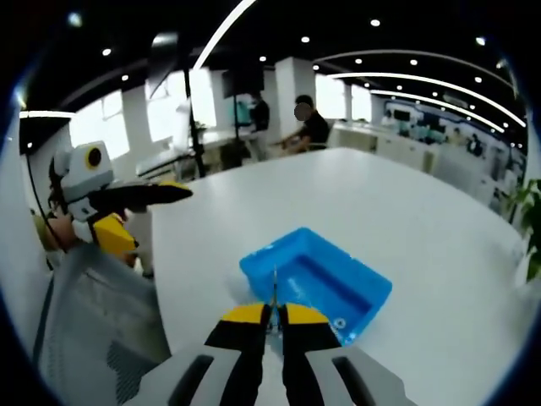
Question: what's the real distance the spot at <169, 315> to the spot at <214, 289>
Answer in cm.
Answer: Around 8.5 centimetres.

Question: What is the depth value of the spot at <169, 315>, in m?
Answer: That's 0.203 metres.

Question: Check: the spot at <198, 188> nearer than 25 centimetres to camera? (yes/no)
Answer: no

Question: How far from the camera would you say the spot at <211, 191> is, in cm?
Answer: Looks like 57.3 centimetres.

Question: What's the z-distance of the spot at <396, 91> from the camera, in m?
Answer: I'd estimate 3.680 metres.

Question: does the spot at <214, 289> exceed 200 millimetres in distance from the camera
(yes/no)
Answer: yes

